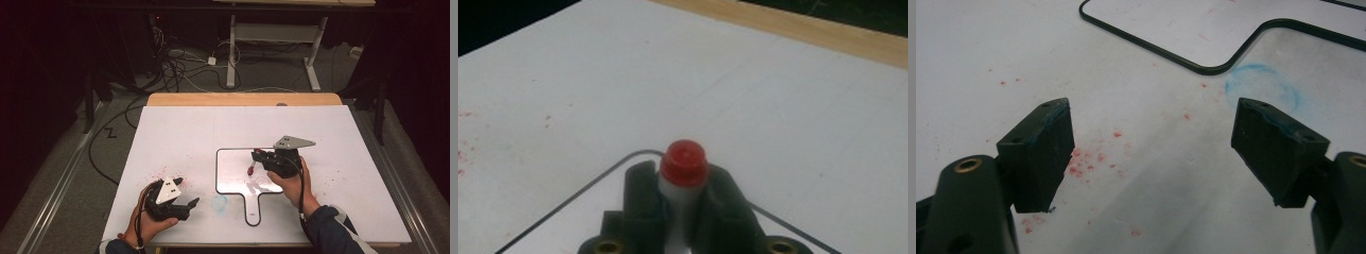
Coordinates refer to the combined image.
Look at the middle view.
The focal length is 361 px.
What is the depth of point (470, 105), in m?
0.34
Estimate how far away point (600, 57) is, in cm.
37.3
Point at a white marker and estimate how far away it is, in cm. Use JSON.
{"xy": [675, 233], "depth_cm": 9.6}
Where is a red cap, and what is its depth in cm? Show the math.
Pixel: (685, 163)
Opposite edges: (660, 163), (706, 163)
Size in pixels = 706 - 660 = 46 px
Physical size ≈ 1.1 cm
Depth = focal length * physical size / size in pixels = 361 * 1.1 / 46 = 8.6 cm
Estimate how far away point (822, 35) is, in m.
0.38
